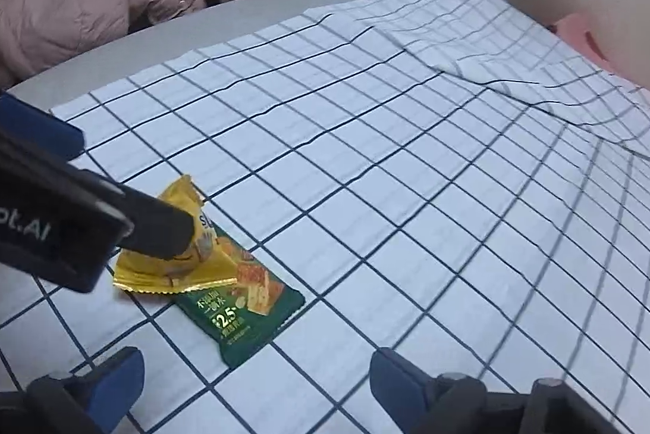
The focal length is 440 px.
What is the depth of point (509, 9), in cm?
51.8
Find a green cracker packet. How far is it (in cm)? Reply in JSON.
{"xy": [243, 317], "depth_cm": 21.3}
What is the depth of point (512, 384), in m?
0.207
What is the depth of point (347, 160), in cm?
30.7
